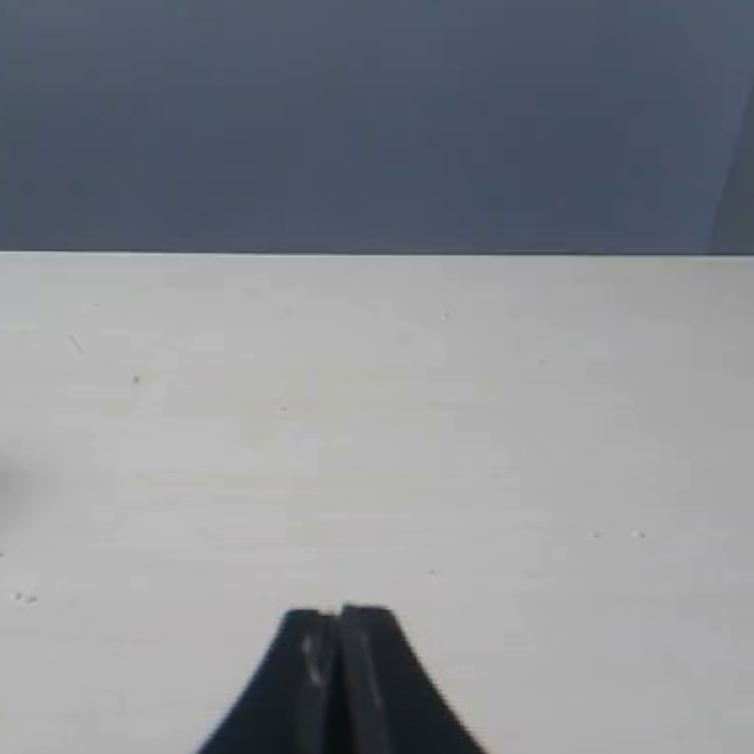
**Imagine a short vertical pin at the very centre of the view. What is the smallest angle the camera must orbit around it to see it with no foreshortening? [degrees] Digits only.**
30

